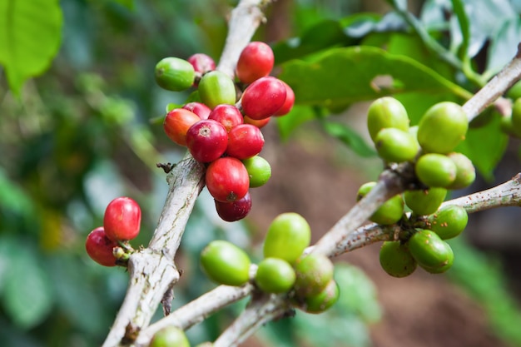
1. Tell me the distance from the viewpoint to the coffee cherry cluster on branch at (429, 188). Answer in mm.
252 mm
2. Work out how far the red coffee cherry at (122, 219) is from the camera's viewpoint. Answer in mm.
270 mm
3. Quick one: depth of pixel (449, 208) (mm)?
274 mm
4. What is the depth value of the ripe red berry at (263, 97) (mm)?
287 mm
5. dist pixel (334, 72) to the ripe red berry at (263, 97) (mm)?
137 mm
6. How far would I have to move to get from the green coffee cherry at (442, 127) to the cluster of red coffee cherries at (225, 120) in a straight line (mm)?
74 mm
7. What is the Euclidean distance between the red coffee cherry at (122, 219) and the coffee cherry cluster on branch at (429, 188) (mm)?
94 mm
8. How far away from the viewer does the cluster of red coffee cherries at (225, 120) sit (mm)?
286 mm
